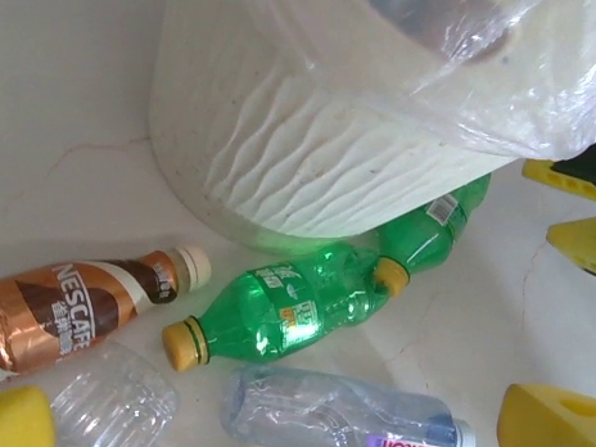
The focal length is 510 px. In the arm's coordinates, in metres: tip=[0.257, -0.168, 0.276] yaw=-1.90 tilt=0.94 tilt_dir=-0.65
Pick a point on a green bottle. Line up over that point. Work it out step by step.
Green bottle: at (275, 308)
Spot straight below the gripper: (123, 438)
Gap right in the picture ≈ 0.085 m
Gap up in the picture ≈ 0.076 m
Picture right, in the arm's axes = (cos(yaw), sin(yaw)) = (cos(-1.90), sin(-1.90)) = (-0.323, -0.946)
Picture up, in the arm's axes = (-sin(yaw), cos(yaw)) = (0.946, -0.323)
Move = gap right × picture right + gap up × picture up = 0.085 × (-0.323, -0.946) + 0.076 × (0.946, -0.323) = (0.044, -0.105) m
Target = tip + move = (0.257, -0.168) + (0.044, -0.105) = (0.301, -0.273) m
Distance to move = √(0.044² + (-0.105)²) = 0.114 m
Lined up before the move (within 0.02 m)? 0.114 ≥ 0.02, so no
